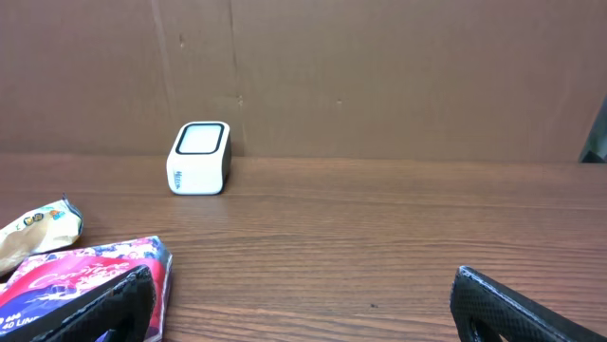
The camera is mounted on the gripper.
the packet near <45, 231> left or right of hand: left
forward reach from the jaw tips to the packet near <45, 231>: 9 inches
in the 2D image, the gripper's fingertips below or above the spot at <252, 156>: below
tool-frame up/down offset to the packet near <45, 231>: 6 inches down
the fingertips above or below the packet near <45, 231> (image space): below
